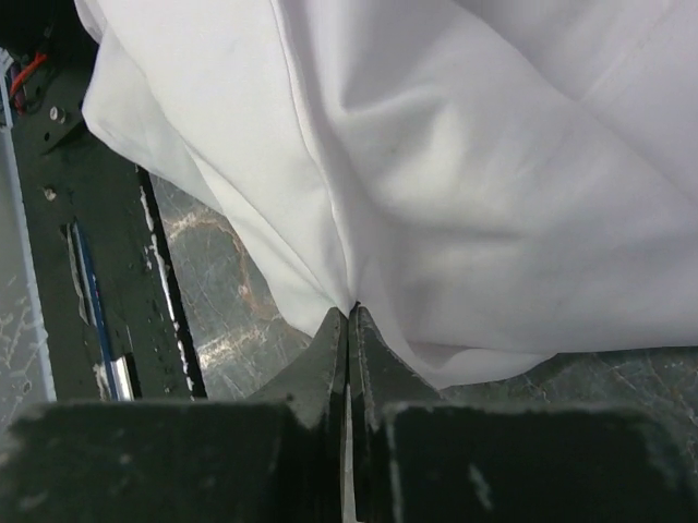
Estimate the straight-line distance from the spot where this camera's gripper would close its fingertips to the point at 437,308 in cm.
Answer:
3.0

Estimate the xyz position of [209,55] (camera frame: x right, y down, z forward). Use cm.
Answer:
(-4.1, -6.1, 13.9)

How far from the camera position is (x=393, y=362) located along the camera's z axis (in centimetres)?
9.7

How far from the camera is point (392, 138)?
130 millimetres

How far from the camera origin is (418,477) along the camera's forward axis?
3.1cm

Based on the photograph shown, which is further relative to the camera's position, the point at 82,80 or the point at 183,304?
the point at 82,80

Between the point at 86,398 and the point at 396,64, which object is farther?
the point at 86,398

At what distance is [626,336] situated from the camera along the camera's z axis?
5.76 inches

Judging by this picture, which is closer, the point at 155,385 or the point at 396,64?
the point at 396,64

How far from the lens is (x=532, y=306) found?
0.485ft

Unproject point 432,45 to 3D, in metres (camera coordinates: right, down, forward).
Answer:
(0.023, -0.061, 0.131)

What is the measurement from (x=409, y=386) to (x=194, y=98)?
111 mm

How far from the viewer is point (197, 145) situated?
15.1cm

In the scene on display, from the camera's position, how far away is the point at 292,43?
12.4cm

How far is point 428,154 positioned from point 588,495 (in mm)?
111

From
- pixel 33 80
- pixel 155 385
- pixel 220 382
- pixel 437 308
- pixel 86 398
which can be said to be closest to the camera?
pixel 437 308

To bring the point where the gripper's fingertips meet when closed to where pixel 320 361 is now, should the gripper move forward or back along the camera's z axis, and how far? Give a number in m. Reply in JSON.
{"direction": "back", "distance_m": 0.051}

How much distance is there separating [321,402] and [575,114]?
11.0 centimetres

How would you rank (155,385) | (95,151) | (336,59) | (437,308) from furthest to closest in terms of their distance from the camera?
(95,151) > (155,385) > (437,308) > (336,59)

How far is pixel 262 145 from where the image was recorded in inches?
5.30

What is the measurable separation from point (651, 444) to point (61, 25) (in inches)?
16.01

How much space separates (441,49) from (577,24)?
0.07m

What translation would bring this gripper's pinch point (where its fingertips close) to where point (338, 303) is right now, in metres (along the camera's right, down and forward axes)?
(-0.003, -0.005, -0.015)

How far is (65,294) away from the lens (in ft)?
1.01

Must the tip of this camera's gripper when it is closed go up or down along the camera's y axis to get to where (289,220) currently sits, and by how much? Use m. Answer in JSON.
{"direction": "up", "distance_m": 0.029}

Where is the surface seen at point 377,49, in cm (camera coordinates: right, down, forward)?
(0.8, -5.6, 12.5)
